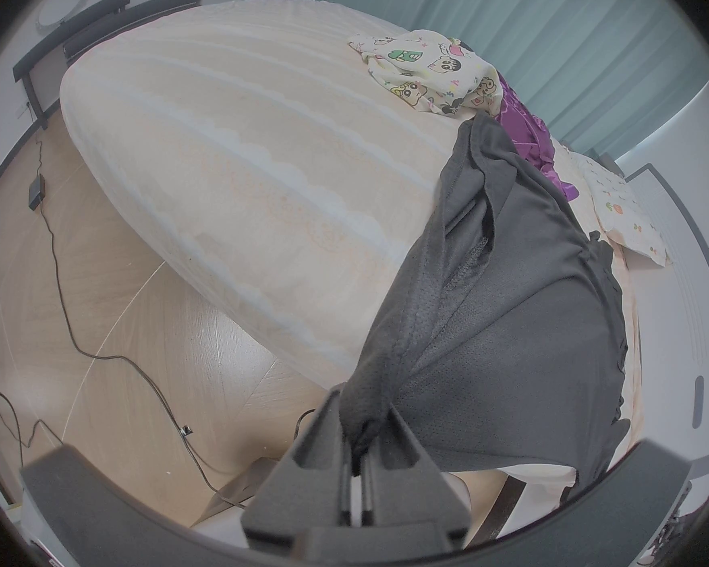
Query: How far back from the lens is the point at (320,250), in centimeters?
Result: 11.3 centimetres.
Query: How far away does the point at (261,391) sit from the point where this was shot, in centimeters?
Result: 43.3 centimetres.
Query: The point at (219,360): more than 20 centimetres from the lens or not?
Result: Yes.
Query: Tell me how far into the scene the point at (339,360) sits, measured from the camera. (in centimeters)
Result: 11.9 centimetres.
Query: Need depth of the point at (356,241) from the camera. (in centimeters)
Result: 12.0 centimetres.
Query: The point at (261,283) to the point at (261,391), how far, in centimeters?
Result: 44.3 centimetres.
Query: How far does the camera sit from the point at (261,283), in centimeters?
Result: 11.0 centimetres.
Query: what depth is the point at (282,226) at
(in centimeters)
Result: 11.0 centimetres.
